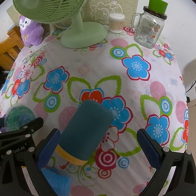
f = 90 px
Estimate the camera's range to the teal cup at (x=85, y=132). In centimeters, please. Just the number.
13.6
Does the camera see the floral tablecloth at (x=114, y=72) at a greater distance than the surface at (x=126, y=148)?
yes
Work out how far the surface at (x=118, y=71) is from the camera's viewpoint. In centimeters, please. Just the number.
22.5
